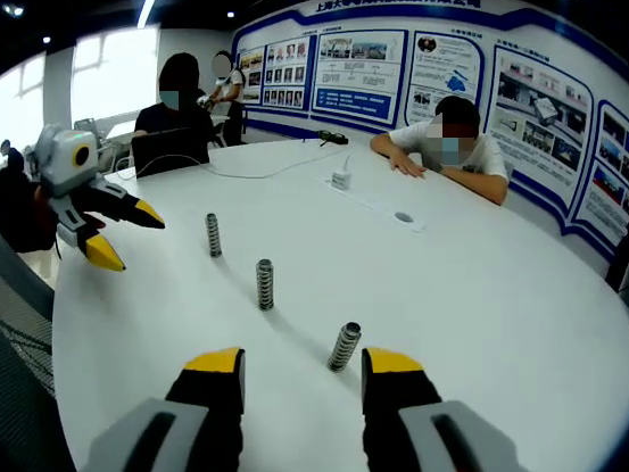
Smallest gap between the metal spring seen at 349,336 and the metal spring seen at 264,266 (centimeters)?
8.0
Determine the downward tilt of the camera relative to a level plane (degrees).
32
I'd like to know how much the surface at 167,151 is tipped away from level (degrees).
81
